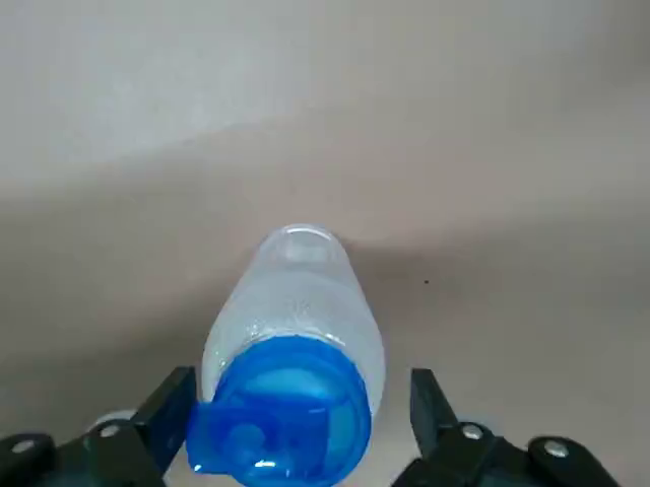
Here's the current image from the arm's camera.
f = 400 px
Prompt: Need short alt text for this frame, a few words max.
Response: Blue-capped clear bottle between gripper fingers

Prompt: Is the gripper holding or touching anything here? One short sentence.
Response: The left finger looks to be against or right next to the bottle's blue lid, but the jaws are open and not gripping it.

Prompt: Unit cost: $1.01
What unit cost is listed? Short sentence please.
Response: The listed unit cost is $1.01.

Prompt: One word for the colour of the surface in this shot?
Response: Beige

